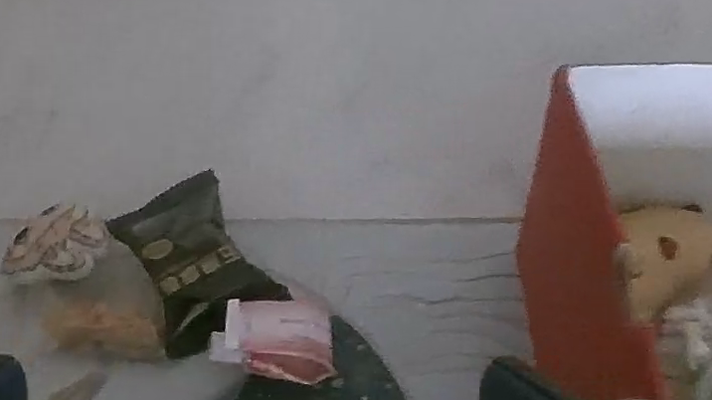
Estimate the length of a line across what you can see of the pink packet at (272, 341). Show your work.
Actual size: about 3.1 cm
Edges: (272, 377), (274, 302)
Size in the image = sqrt((274 - 272)^2 + (377 - 302)^2) = 75 px
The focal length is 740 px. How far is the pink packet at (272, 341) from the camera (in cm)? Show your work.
Depth = focal length * actual size / size in the image = 740 * 3.1 / 75 = 30.6 cm
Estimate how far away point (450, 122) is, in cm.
39.7
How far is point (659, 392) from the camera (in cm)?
16.3
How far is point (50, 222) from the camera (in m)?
0.338
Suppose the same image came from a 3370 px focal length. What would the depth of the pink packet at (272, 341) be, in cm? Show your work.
Depth = focal length * actual size / size in the image = 3370 * 3.1 / 75 = 139.3 cm
